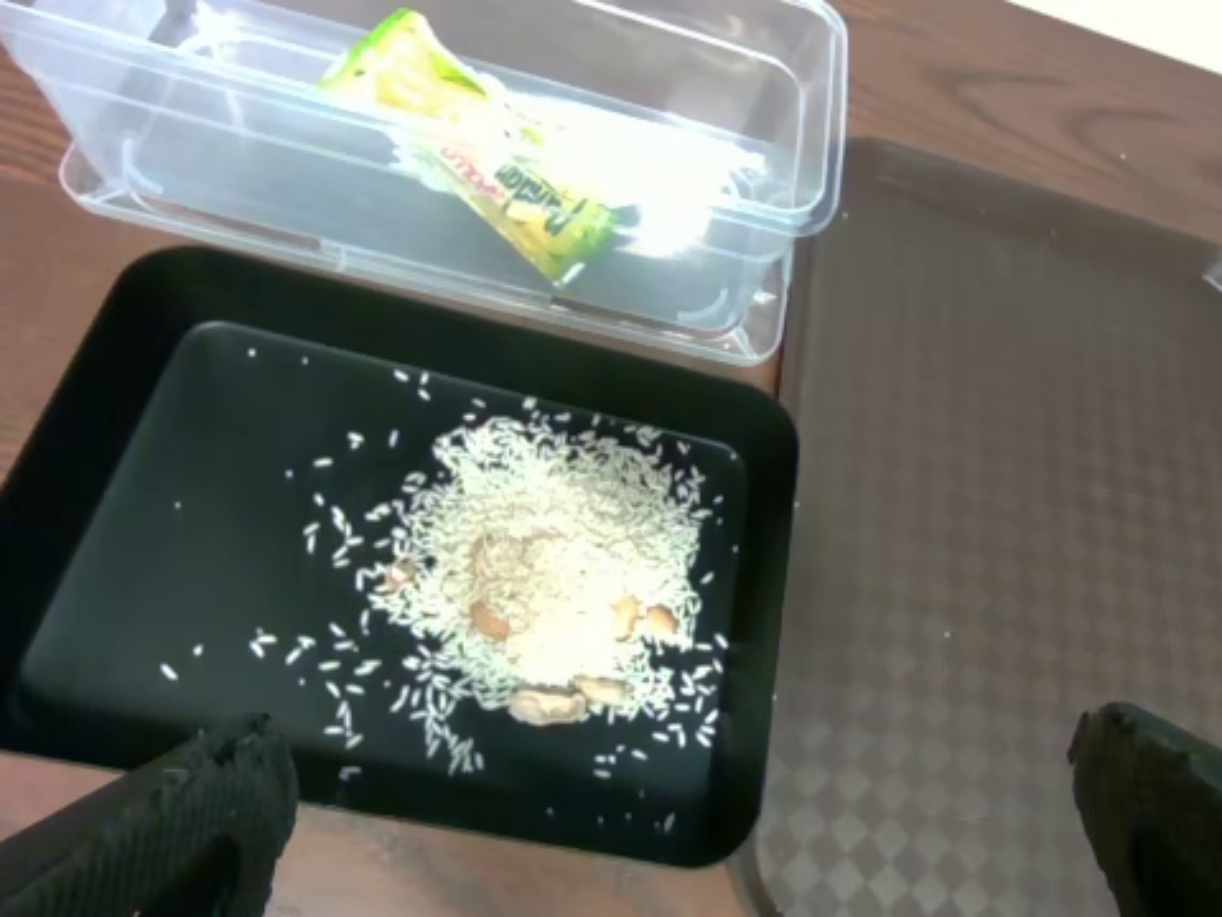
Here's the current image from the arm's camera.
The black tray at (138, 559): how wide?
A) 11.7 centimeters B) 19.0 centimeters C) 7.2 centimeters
B
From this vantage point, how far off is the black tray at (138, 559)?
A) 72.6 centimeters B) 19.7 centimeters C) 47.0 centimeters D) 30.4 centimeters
D
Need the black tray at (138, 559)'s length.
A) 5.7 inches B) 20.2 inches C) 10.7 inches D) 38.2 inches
C
